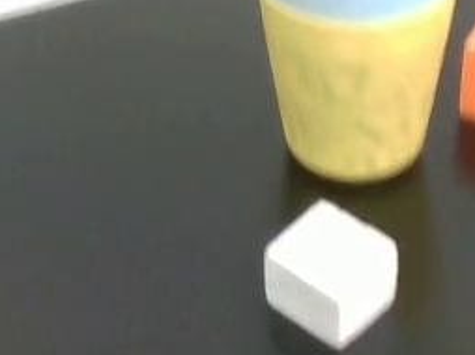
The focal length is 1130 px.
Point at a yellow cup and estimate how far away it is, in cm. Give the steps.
Pixel: (356, 83)
Edge pixels: (273, 77), (438, 77)
Size in pixels = 438 - 273 = 165 px
True size ≈ 6.8 cm
Distance = focal length × true size / size in pixels = 1130 × 6.8 / 165 = 46.6 cm
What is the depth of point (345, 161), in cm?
49.2
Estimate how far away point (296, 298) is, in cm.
42.5
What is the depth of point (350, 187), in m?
0.500
